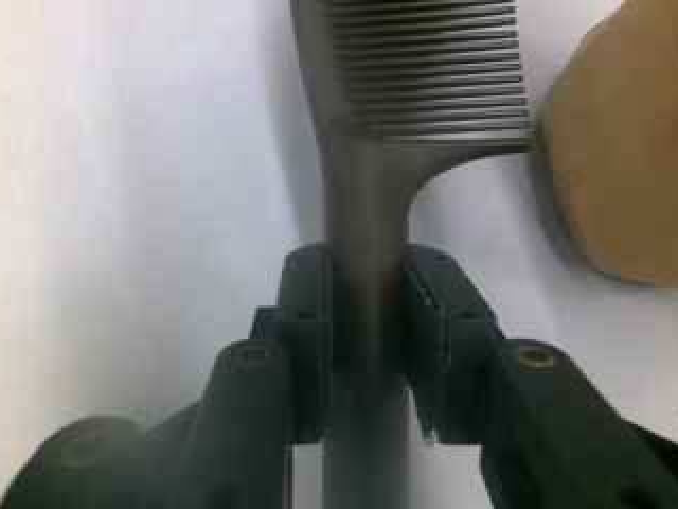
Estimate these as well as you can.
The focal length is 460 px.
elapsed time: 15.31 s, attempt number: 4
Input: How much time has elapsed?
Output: The elapsed time is 15.31 s.
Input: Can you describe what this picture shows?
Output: A black gripper holds a dark comb by its handle above a pale surface, with part of a brown object at the right.
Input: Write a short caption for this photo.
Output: Dark comb held in a robot gripper
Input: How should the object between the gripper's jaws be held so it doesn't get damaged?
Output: Grip it firmly by its smooth handle and avoid pressing on the thin teeth.
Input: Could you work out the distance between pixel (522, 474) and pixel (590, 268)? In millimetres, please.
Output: approx. 100 millimetres
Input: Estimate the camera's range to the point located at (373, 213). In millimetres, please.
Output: approx. 87 millimetres
